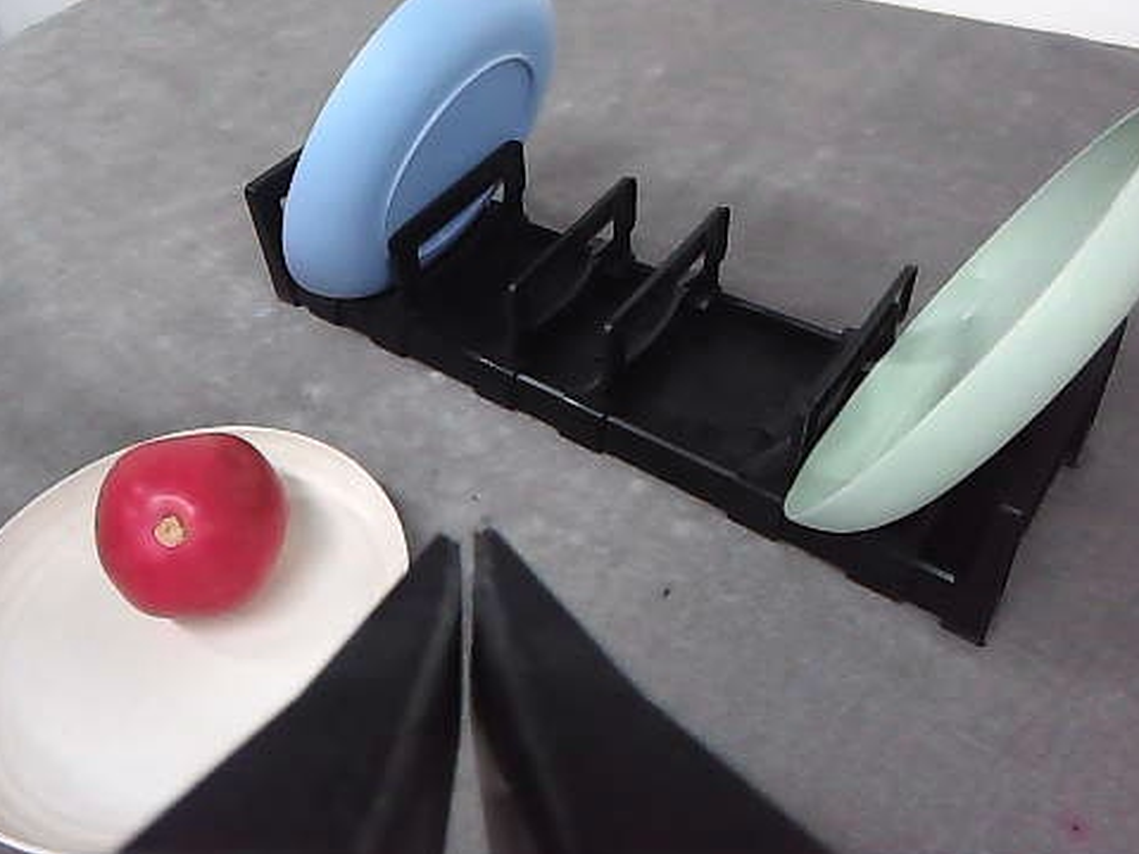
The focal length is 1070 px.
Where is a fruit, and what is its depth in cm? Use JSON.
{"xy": [191, 519], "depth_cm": 41.9}
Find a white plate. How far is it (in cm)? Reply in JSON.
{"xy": [74, 710], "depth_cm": 44.1}
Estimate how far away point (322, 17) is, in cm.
91.2
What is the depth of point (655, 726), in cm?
8.3
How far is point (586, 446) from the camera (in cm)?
51.4
